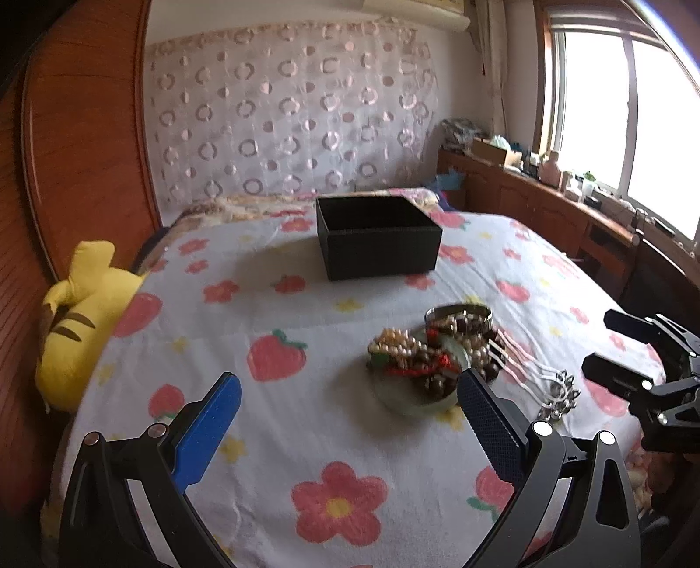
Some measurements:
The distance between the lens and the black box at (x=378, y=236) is 26.3 centimetres.
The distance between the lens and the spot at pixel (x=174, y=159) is 157.4 centimetres.
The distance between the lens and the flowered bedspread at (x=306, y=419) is 16.4 centimetres.
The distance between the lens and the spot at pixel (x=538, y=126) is 131.7 centimetres.
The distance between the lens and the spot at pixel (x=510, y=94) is 141.1 centimetres.
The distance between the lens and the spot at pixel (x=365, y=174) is 206.0 centimetres.
